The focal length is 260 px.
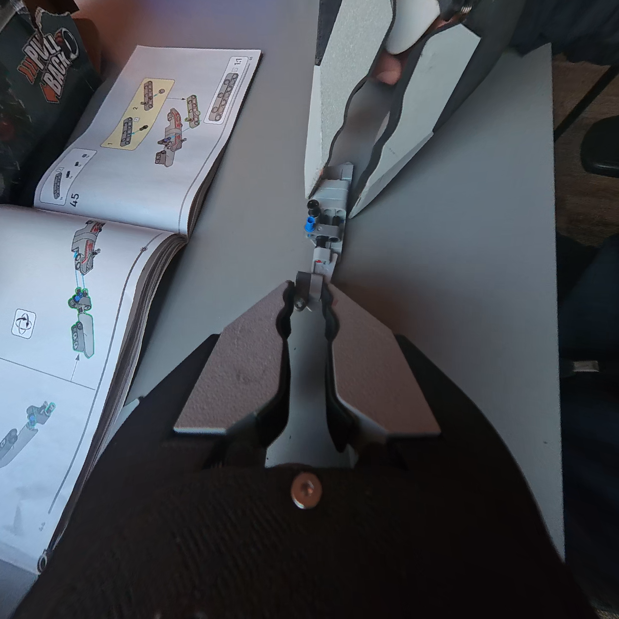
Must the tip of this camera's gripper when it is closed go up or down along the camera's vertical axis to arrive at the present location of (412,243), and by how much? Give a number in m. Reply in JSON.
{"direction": "up", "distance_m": 0.028}

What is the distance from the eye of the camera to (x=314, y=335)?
0.157 metres

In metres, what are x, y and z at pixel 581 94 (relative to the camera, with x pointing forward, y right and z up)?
(1.075, 1.125, 0.888)

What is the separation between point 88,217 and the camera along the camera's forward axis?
0.579 feet

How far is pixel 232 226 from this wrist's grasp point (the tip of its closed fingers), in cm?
7.7

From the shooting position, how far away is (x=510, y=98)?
0.200m

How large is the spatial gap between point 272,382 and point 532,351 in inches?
5.99

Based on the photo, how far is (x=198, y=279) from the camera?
17.4cm

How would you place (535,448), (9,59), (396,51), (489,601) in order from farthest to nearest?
1. (9,59)
2. (396,51)
3. (535,448)
4. (489,601)

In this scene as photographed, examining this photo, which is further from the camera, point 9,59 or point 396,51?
point 9,59

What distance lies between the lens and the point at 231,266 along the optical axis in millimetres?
175

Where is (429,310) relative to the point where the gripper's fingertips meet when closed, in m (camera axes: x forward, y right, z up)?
(0.004, 0.073, -0.015)

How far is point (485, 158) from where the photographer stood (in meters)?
0.186

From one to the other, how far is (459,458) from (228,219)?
18.5cm

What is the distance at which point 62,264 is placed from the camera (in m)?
0.156

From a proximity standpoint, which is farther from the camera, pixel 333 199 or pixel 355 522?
pixel 333 199

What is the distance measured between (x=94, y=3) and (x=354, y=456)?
49.8cm

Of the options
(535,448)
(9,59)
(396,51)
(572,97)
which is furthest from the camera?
(572,97)

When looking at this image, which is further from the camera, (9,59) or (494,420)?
(9,59)

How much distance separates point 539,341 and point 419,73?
6.21 inches

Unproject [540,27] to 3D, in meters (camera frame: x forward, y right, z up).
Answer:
(0.201, 0.179, 0.218)

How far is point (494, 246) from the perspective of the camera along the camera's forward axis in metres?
0.165

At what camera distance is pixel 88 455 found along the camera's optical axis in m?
0.140

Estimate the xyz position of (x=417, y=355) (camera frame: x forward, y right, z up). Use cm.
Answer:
(8.6, 3.6, -1.5)

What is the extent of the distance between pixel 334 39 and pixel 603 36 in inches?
9.69

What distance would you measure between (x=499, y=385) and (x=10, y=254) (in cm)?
30.2

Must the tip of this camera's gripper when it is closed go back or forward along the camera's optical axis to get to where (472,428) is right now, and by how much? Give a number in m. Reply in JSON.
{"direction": "back", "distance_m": 0.088}
